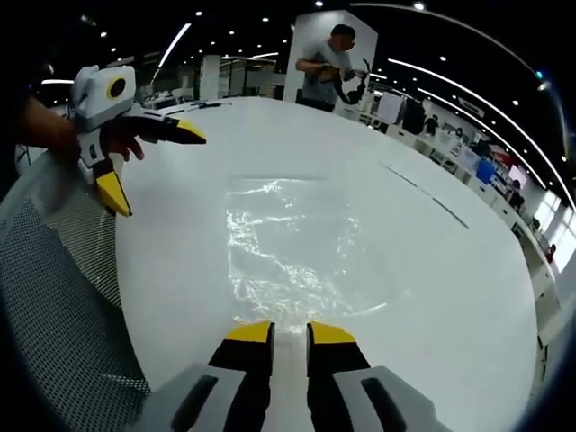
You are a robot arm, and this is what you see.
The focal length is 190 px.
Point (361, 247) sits two hundred fifteen millimetres from the camera.
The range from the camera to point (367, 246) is two hundred seventeen millimetres.
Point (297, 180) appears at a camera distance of three hundred eight millimetres.
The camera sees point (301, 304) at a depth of one hundred fifty-four millimetres.
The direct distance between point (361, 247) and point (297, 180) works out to one hundred fifty-six millimetres.
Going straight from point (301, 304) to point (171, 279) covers one hundred twenty millimetres.
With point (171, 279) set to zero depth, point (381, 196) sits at one hundred sixty-nine millimetres.
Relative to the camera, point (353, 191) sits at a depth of three hundred twelve millimetres.
